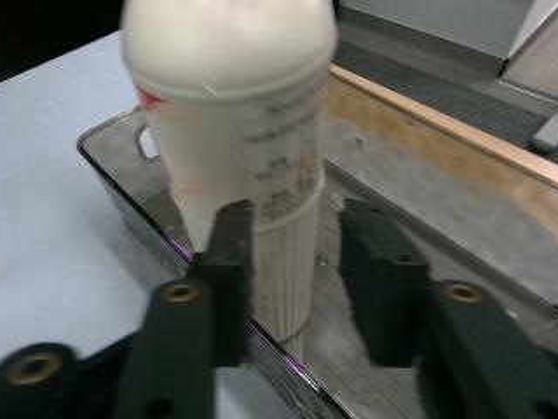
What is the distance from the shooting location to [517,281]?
0.235 metres

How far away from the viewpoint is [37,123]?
1.145 ft

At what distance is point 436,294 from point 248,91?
0.208 ft

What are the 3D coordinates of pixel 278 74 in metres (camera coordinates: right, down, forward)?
(0.000, -0.034, 0.095)

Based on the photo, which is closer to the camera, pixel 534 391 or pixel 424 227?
pixel 534 391

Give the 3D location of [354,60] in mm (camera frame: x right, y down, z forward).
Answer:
(311, -615, 1571)

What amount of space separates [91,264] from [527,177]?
26.4 centimetres

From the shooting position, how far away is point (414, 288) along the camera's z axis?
76 mm

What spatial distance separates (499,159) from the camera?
199 mm

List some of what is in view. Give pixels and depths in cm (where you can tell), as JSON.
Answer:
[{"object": "cream pump bottle", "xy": [236, 86], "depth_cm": 9.4}, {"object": "shallow metal tray", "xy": [112, 171]}]

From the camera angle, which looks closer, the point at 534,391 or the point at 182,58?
the point at 534,391

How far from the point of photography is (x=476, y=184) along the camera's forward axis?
218 mm

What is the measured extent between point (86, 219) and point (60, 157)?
80mm

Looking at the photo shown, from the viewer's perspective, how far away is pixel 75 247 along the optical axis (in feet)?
0.855

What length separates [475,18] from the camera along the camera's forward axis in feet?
4.573

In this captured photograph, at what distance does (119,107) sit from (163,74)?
30.1 cm

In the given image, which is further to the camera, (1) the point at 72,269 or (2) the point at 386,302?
(1) the point at 72,269

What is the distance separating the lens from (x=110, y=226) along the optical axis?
27.1 centimetres
